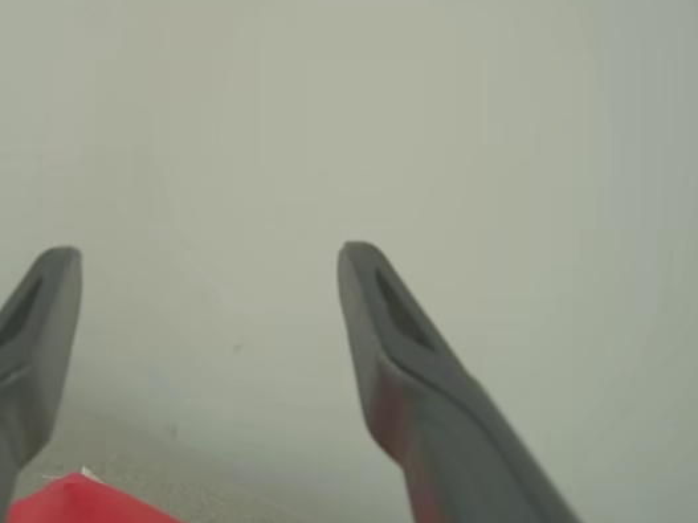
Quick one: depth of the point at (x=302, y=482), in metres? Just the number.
0.505
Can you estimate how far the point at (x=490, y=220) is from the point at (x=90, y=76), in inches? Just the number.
11.3
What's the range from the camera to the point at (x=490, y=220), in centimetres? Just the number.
42.2
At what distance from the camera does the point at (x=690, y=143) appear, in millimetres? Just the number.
393
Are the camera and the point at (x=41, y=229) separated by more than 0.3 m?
yes
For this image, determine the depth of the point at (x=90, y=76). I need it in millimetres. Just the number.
431
